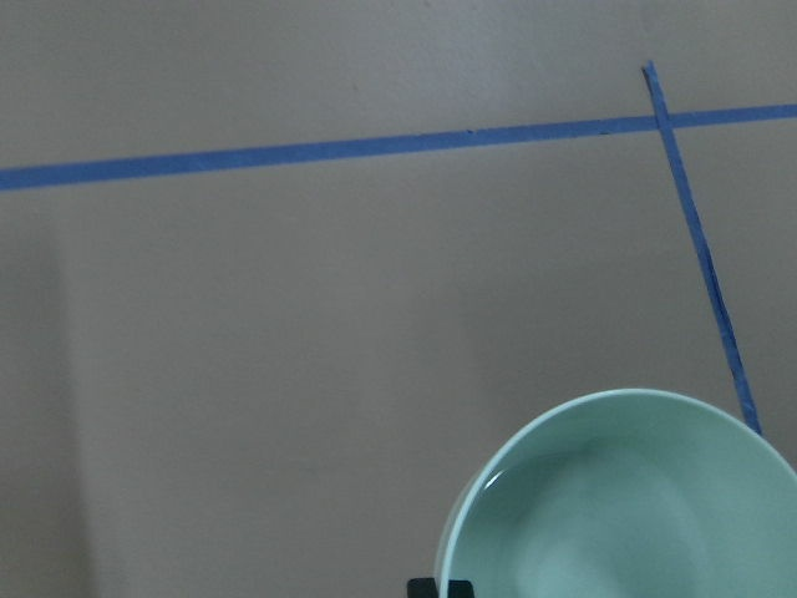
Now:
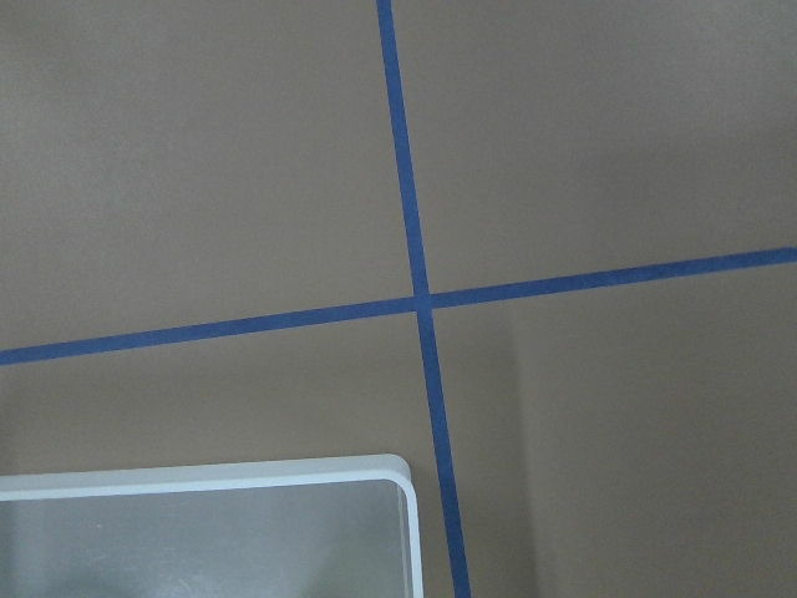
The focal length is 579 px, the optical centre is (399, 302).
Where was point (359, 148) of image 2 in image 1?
out of view
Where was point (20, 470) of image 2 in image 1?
out of view
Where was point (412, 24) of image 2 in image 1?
out of view
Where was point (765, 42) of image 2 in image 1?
out of view
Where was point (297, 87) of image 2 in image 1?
out of view
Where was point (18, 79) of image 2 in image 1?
out of view
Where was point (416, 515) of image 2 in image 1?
out of view
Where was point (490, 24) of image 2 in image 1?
out of view
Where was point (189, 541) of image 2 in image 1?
out of view
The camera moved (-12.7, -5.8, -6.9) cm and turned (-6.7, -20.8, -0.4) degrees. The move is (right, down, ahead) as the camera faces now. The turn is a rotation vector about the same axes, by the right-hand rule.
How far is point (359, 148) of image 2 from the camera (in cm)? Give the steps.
Same point in image 1: out of view, so can't triangulate
Depth ≈ 37.0 cm
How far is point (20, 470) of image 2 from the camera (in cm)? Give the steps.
Same point in image 1: out of view, so can't triangulate
Depth ≈ 37.5 cm
